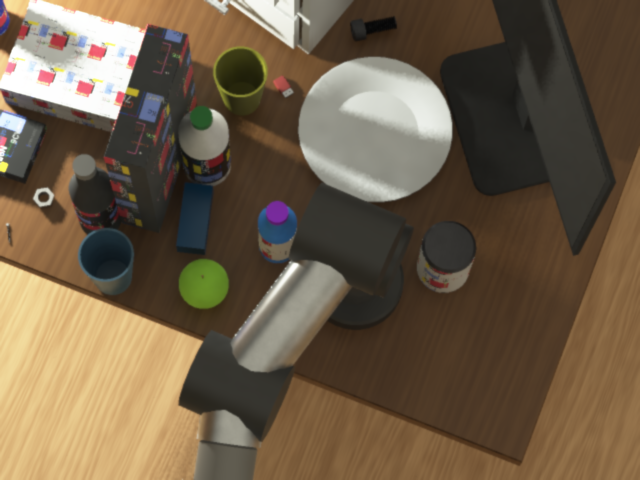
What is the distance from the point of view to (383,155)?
2.746m

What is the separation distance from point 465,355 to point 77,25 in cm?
72.0

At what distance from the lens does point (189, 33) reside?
279.9cm

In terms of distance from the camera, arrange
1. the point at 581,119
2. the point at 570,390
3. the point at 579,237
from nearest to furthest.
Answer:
1. the point at 581,119
2. the point at 579,237
3. the point at 570,390

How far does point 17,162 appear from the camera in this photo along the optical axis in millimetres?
2710

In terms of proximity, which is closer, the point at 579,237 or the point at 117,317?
the point at 579,237

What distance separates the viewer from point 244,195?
2.730 metres

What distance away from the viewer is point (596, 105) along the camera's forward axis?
277.8 cm

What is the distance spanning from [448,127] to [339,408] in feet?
2.427

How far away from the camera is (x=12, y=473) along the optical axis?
3270mm

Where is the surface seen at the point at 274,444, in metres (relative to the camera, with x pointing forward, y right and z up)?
(3.292, -0.078, -0.350)

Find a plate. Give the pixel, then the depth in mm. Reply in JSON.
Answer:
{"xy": [375, 129], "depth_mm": 2757}

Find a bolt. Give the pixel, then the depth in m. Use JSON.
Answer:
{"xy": [371, 27], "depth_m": 2.783}

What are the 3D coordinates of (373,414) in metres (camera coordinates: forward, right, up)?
(3.310, 0.092, -0.300)

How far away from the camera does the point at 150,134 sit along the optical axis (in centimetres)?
245.2

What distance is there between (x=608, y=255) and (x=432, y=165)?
76.6 cm

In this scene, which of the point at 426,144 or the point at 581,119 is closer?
the point at 581,119

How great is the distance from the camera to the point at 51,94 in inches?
106.43

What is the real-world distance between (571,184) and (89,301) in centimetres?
114.3
